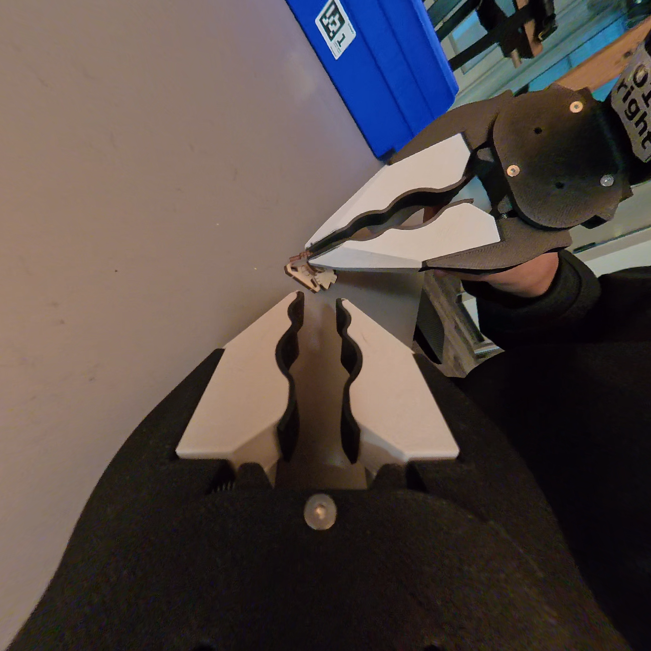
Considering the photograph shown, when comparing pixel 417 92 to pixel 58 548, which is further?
pixel 417 92

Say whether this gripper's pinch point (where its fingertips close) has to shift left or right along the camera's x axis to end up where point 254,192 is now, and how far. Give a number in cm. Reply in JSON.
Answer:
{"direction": "left", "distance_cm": 4.5}

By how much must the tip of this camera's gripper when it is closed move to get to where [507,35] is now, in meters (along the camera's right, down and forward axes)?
(0.710, -1.117, 0.912)

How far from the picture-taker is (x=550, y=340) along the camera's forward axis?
0.241 meters

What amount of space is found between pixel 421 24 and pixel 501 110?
21.9 cm

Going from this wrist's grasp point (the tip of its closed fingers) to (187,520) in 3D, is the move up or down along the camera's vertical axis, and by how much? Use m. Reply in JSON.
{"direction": "down", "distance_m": 0.049}

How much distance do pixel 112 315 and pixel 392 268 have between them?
130 millimetres

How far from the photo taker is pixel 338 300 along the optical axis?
0.139 m

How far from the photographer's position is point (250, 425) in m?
0.070

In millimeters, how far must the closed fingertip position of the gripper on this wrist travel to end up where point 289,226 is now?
71

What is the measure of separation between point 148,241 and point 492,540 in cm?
14.6

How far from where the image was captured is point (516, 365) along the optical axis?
0.775 feet

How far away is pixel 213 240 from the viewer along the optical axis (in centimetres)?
14.2

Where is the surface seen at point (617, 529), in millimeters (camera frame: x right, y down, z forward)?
(144, 101, 135)

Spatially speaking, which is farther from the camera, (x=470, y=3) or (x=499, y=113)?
(x=470, y=3)

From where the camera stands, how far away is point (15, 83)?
10.0 centimetres

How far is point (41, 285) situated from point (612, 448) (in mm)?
271

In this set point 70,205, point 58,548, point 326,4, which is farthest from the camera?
point 326,4

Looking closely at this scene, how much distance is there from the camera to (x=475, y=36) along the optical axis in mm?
4419

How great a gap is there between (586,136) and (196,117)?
8.10 inches

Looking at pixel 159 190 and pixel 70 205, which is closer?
pixel 70 205

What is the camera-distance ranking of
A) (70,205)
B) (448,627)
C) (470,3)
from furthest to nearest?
(470,3) → (70,205) → (448,627)

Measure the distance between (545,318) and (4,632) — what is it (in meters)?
0.317

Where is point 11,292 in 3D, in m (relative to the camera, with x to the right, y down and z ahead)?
(-0.096, -0.010, 0.083)

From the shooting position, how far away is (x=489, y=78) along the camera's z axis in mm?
4684

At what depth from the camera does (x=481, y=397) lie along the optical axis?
24.2 cm

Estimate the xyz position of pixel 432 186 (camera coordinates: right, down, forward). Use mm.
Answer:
(57, -75, 147)
